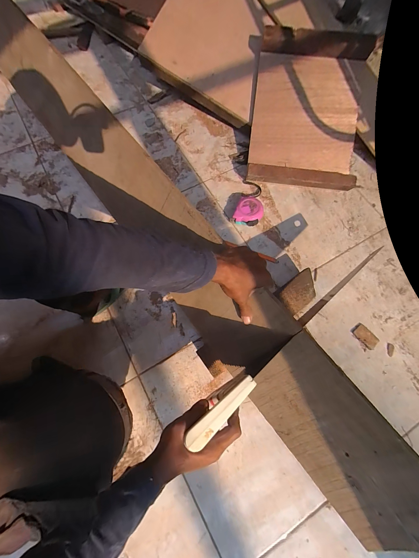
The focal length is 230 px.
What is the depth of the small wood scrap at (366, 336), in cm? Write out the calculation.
Edges: (354, 326), (375, 348)
Real size ≈ 7.4 cm
Size in the image = √((375 − 354)² + (348 − 326)²) = 30 px
Depth = focal length × real size ÷ size in the image = 230 × 7.4 ÷ 30 = 56.7 cm
